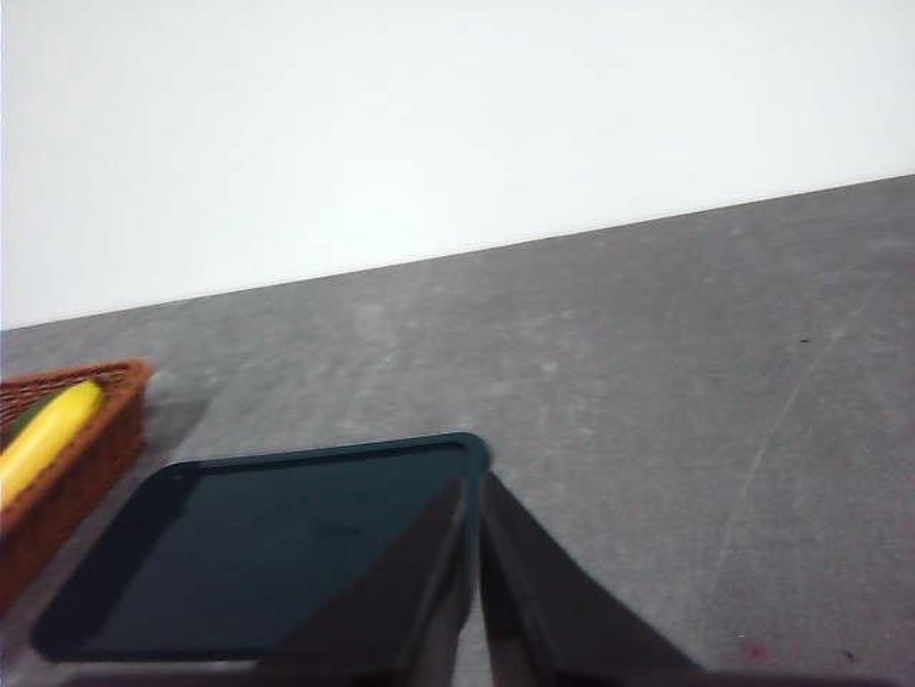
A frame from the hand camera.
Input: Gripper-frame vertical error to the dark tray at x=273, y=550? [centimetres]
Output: Move the gripper 19.5 cm down.
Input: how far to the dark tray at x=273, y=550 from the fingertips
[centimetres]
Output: 32.2 cm, roughly.
